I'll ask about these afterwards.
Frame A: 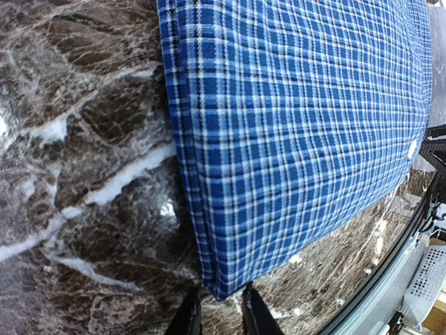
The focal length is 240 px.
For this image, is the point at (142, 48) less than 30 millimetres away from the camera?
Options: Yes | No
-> No
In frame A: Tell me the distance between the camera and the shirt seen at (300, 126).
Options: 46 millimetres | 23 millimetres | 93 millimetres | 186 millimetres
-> 93 millimetres
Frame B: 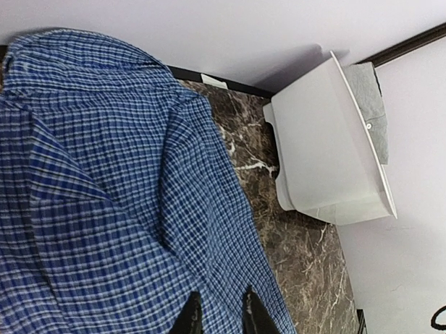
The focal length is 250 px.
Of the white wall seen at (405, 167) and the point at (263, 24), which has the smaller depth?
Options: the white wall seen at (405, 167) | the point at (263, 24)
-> the point at (263, 24)
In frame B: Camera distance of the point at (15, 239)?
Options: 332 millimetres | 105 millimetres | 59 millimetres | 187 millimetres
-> 105 millimetres
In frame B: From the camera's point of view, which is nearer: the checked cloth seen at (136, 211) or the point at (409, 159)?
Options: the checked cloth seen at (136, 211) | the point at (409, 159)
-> the checked cloth seen at (136, 211)
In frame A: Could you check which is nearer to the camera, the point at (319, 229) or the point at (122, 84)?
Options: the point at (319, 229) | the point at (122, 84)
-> the point at (122, 84)
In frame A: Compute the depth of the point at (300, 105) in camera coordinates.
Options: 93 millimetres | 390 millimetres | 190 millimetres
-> 93 millimetres
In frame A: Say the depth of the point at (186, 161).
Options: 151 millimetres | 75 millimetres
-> 75 millimetres
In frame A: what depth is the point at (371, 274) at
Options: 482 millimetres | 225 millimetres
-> 225 millimetres
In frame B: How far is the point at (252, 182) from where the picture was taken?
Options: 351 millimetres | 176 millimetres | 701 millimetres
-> 351 millimetres
